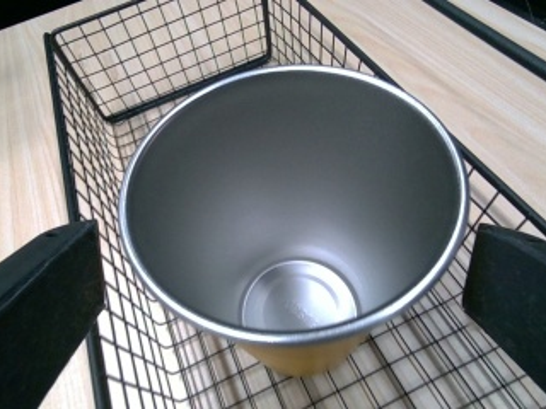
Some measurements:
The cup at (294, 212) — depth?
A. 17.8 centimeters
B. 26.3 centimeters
A
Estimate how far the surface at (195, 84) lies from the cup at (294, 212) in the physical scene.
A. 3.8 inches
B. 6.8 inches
B
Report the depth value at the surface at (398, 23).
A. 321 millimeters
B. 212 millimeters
A
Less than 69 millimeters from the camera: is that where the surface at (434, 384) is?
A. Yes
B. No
B
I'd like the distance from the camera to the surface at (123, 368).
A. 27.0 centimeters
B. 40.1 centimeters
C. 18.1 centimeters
C
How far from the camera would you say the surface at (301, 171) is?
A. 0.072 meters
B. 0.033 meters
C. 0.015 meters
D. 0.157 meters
D
